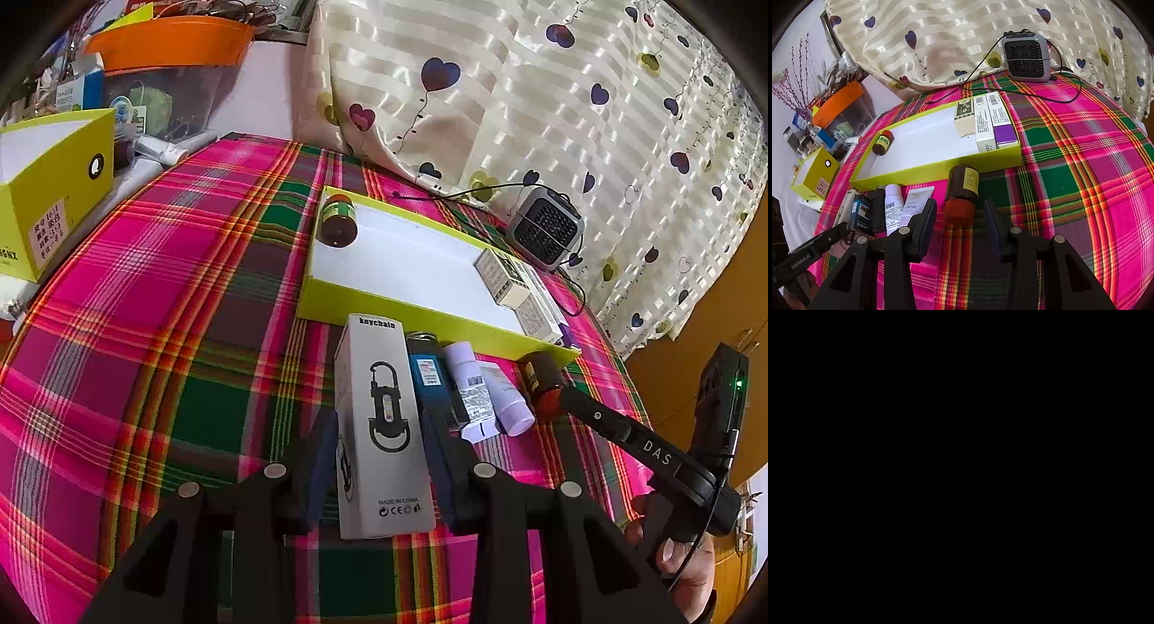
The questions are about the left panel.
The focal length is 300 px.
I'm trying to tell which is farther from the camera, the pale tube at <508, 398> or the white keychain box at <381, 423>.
The pale tube

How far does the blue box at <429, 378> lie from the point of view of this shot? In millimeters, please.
147 mm

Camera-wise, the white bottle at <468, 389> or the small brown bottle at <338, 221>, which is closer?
The white bottle

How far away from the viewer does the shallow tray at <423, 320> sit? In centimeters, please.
19.5 cm

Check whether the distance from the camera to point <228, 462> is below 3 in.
No

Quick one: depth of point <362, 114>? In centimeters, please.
35.4 cm

